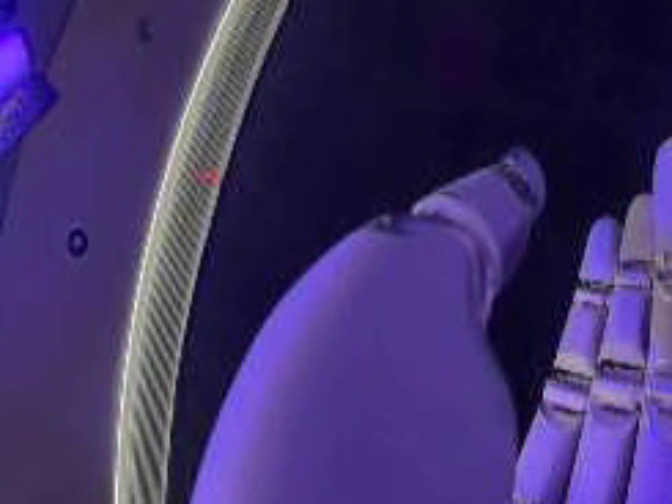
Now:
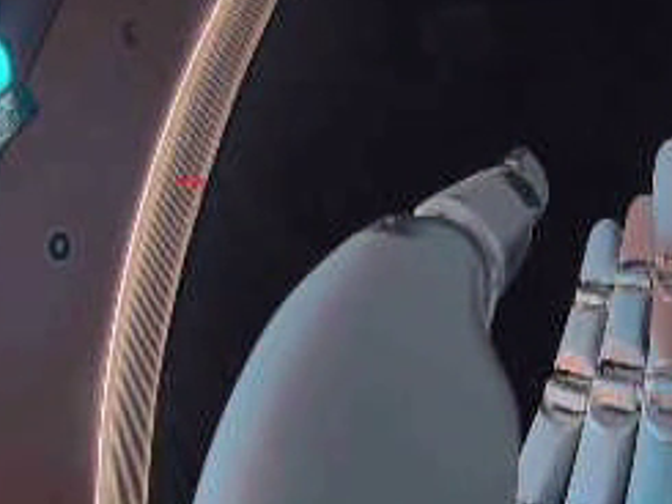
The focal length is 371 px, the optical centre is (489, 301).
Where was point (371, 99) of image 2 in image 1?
[389, 91]
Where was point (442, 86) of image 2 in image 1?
[461, 76]
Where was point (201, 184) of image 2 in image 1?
[218, 179]
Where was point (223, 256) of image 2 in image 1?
[241, 249]
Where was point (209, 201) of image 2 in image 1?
[226, 196]
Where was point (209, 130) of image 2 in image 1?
[225, 126]
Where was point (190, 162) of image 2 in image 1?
[206, 158]
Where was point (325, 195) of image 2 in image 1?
[343, 187]
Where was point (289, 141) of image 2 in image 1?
[306, 134]
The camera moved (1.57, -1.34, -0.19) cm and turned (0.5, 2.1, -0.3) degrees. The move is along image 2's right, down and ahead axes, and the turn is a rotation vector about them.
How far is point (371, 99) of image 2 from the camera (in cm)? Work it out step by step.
In image 1: (389, 91)
Lens distortion: too large to triangulate
Estimated depth ≈ 91.5 cm
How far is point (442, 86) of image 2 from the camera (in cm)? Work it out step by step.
In image 1: (461, 76)
Lens distortion: too large to triangulate
Estimated depth ≈ 82.1 cm
